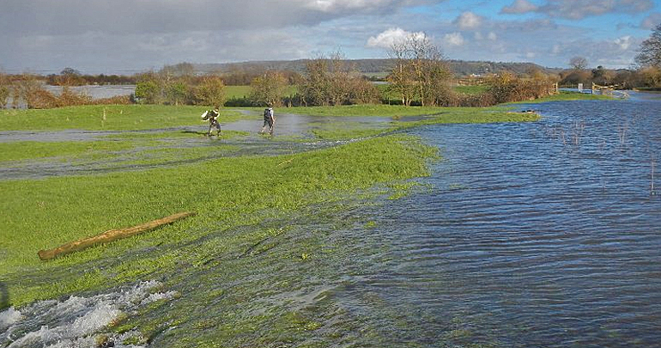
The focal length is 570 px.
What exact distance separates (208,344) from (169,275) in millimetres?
3832

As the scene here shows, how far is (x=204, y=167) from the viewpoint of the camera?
2458cm

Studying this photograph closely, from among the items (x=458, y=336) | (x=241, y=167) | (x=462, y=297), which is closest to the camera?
(x=458, y=336)

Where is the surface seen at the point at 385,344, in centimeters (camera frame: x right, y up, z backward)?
(66, -207, -695)

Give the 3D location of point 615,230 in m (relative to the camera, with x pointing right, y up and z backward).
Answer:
(5.66, -1.13, -11.34)

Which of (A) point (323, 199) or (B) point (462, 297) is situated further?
(A) point (323, 199)

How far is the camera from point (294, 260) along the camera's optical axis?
10914 mm

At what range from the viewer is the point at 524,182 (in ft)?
56.2

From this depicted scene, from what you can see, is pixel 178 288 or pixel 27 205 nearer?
pixel 178 288

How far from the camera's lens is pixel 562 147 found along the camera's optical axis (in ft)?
84.0

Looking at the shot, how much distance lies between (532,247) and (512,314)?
3329mm

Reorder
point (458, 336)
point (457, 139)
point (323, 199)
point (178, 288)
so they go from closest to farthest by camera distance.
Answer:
point (458, 336) → point (178, 288) → point (323, 199) → point (457, 139)

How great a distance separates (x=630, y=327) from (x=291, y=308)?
4463 millimetres

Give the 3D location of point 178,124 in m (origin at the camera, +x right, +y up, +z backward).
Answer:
(-14.20, 4.67, -53.47)

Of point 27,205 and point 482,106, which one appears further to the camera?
point 482,106

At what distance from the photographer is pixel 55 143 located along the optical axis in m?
36.1

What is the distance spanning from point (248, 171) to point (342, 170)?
4.42 metres

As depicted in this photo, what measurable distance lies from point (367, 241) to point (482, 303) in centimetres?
410

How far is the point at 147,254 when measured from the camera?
12.9 m

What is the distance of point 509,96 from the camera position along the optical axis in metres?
78.0

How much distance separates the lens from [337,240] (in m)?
12.1

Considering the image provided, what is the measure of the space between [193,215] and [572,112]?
44178 millimetres

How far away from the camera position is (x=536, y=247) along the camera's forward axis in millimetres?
10539
